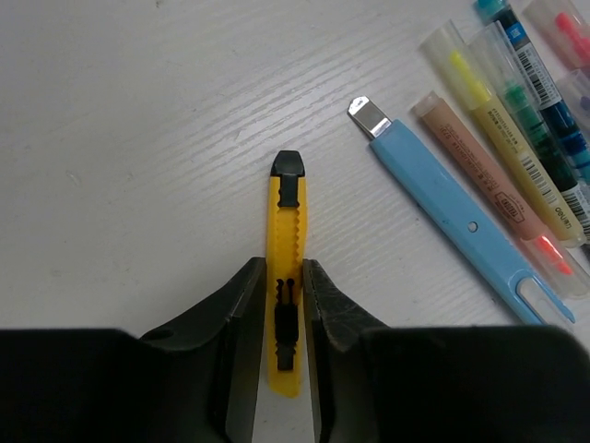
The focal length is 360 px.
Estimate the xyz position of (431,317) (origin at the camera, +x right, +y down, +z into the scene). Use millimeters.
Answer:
(61, 41, 164)

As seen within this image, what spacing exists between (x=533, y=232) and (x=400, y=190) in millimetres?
64

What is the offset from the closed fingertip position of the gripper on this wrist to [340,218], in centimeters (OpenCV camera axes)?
(2.5, -2.0, 0.7)

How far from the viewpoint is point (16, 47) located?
0.448ft

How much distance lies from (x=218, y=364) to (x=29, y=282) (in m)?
0.114

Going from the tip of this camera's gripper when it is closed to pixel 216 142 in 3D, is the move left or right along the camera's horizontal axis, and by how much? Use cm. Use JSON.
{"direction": "left", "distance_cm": 2.8}

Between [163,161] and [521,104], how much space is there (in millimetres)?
159

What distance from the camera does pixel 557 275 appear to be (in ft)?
0.556

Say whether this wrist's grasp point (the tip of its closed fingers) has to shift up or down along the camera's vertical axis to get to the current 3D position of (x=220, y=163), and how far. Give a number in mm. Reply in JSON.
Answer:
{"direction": "up", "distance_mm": 42}

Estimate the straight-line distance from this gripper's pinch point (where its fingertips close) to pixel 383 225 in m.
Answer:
0.048

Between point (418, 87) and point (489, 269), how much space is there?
0.287 feet

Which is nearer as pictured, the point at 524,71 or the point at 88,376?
the point at 88,376

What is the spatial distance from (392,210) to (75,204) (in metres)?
0.131

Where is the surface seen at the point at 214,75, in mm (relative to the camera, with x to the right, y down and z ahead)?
(-34, -62, 148)

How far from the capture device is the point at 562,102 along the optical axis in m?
0.163

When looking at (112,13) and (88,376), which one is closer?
(88,376)

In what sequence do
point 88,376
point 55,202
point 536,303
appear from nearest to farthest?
point 88,376 → point 55,202 → point 536,303

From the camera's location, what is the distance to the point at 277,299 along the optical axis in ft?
0.485

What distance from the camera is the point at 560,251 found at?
0.166 meters

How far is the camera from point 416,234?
6.39 inches

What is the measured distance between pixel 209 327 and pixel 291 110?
10.4cm

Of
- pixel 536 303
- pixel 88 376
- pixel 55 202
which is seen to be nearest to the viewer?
pixel 88 376

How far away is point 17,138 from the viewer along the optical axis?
0.137 metres

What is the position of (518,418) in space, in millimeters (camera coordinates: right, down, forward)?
(18, 16, 29)

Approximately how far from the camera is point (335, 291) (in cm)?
10.5

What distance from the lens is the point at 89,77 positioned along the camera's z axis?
141mm
